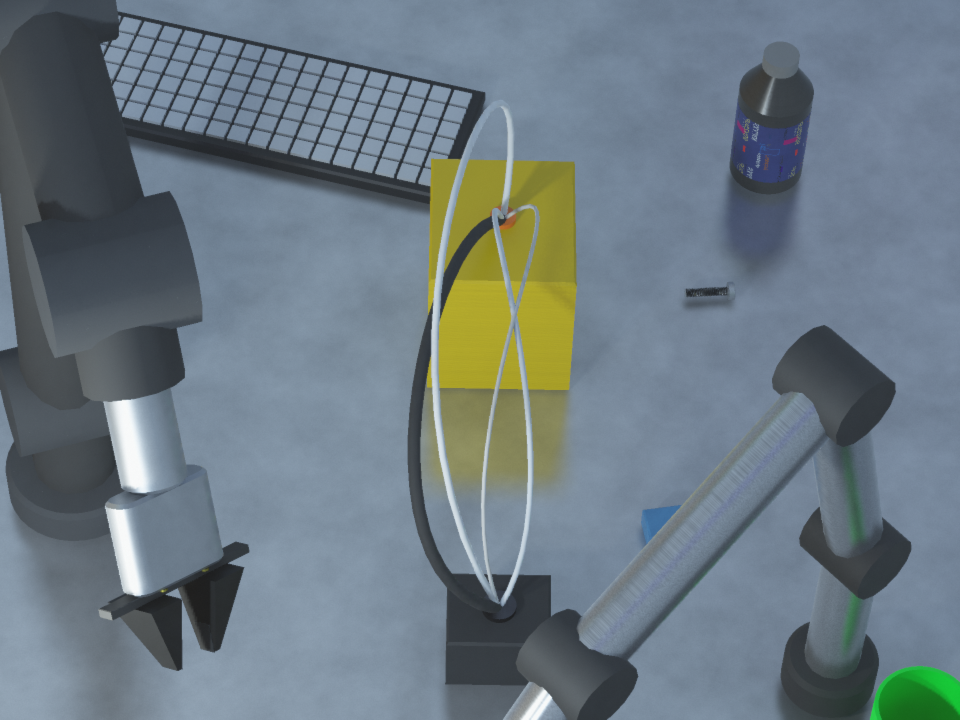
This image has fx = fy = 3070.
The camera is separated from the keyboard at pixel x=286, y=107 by 2.66 m.
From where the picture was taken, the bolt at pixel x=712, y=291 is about 2.54 m away.
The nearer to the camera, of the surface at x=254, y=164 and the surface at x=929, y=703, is the surface at x=929, y=703.
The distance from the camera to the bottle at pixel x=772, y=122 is 2.55 m.
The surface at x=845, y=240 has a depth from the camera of 2.59 m.
